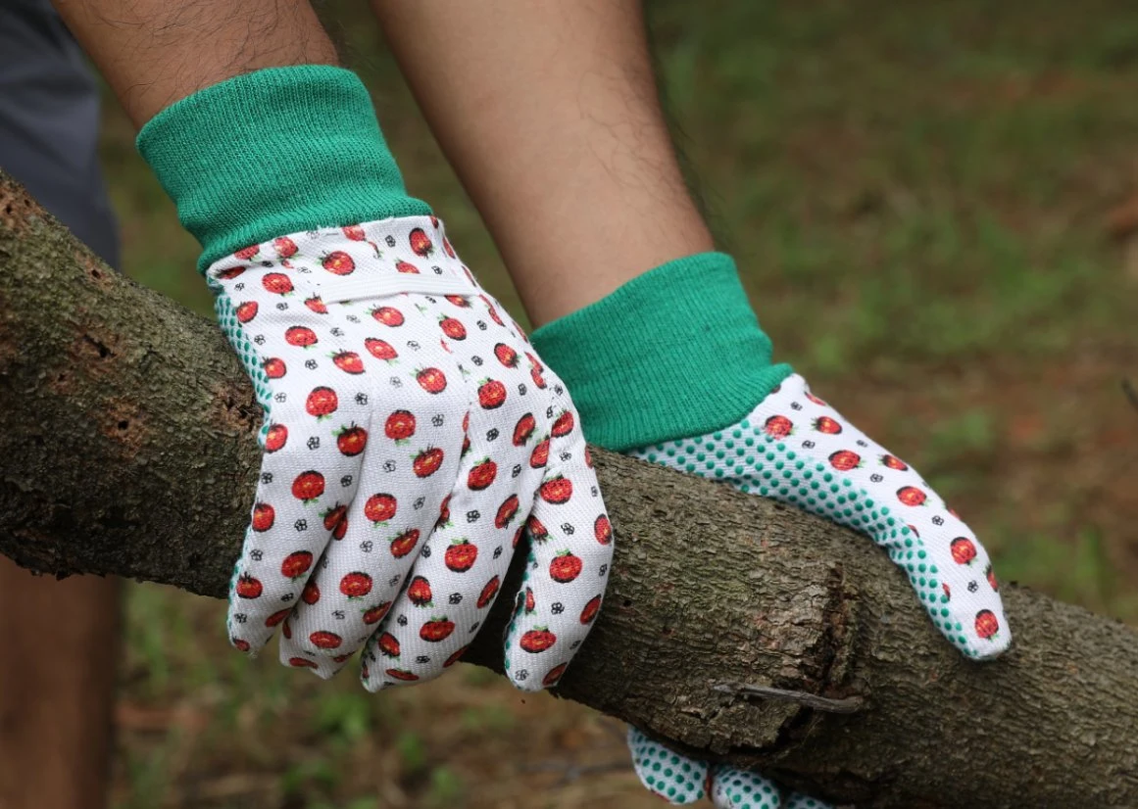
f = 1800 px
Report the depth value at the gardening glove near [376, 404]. I'd say 559 mm.
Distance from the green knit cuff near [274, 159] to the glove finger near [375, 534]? They're about 132 mm apart.
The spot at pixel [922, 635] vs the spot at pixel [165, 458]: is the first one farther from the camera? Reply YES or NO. YES
